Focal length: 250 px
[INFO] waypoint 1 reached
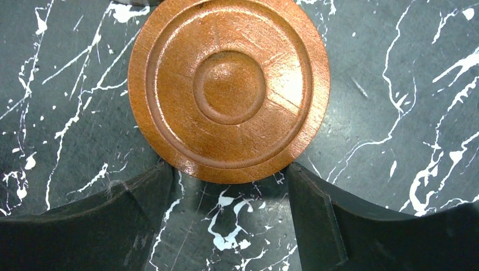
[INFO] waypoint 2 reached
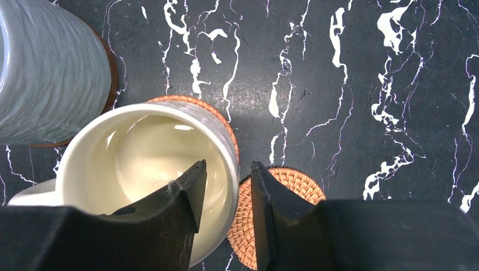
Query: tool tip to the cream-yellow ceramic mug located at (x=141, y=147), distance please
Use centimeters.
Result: 8.3 cm
